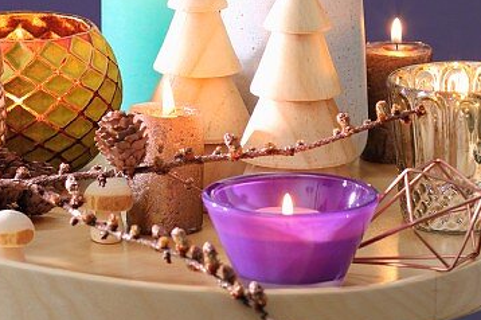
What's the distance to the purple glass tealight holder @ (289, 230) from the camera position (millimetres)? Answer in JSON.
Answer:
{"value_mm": 1062}
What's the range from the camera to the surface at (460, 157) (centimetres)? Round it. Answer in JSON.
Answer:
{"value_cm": 115}
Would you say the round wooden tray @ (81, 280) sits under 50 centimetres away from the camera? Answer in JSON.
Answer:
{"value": false}
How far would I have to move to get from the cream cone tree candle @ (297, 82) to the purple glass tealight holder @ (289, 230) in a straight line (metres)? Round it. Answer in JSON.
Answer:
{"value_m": 0.13}
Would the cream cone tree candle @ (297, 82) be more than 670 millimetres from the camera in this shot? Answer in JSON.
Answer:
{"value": true}
